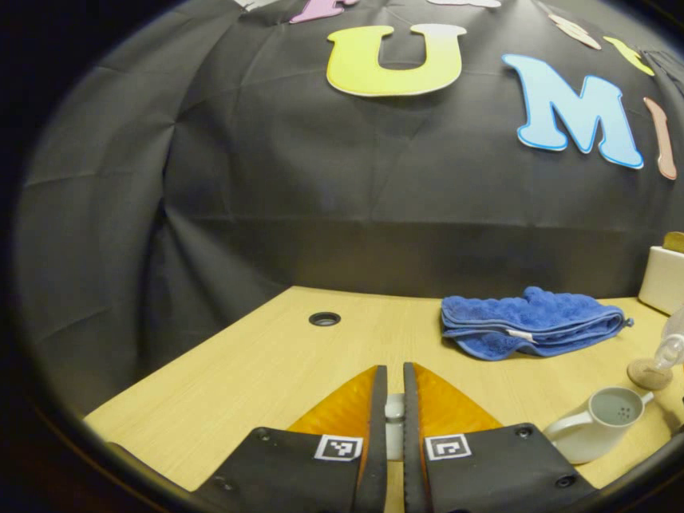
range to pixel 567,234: 0.368 m
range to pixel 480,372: 0.258 m
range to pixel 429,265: 0.488 m
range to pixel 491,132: 0.384 m
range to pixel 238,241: 0.582 m
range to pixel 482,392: 0.219 m
